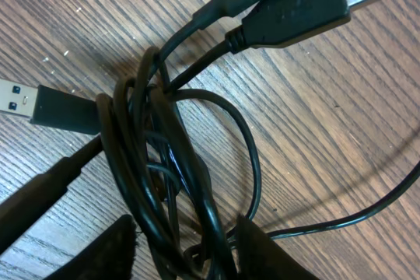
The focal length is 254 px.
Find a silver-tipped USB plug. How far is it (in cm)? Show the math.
Position in the image: (17, 98)
Endpoints: (10, 112), (17, 83)
Apparent span = √((17 − 10)² + (112 − 83)²) = 30 px
Real span ≈ 1.1 cm
Depth = focal length × real span / apparent span = 254 × 1.1 / 30 = 9.3 cm
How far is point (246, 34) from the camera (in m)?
0.081
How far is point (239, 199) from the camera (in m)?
0.164
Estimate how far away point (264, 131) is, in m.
0.159
